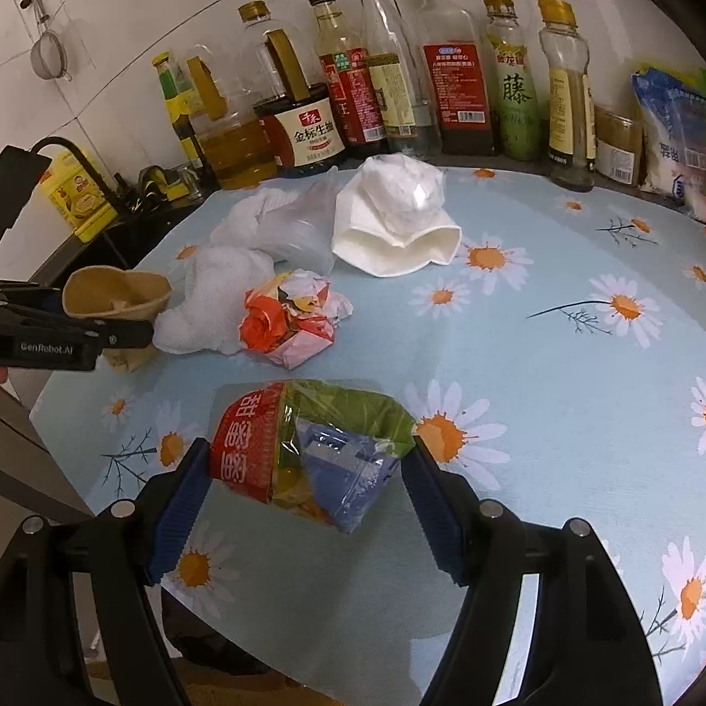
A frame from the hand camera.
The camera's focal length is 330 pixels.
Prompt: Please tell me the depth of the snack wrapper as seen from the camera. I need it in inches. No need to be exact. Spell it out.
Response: four inches

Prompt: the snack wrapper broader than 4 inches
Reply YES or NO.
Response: NO

